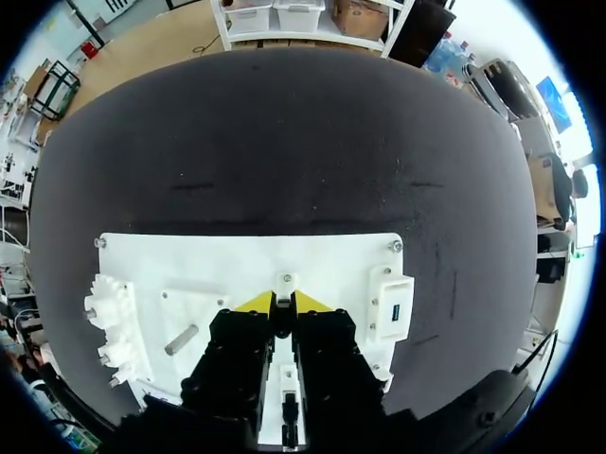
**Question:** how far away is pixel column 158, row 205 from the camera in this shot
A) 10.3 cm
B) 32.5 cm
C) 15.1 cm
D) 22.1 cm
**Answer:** C)

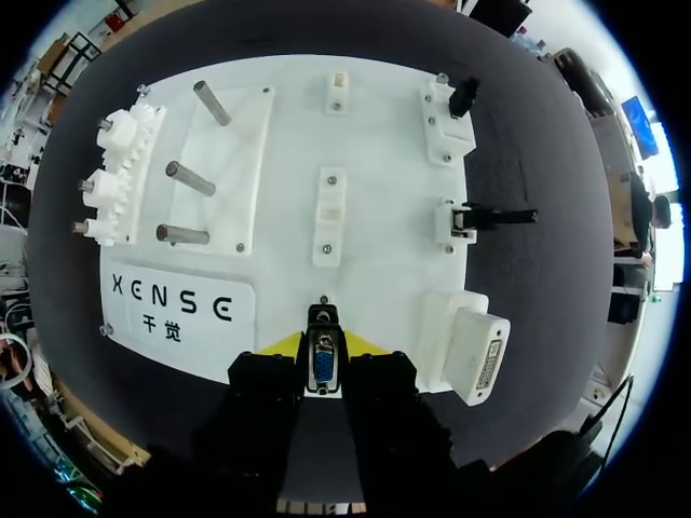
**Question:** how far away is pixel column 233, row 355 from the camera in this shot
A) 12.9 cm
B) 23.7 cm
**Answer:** A)

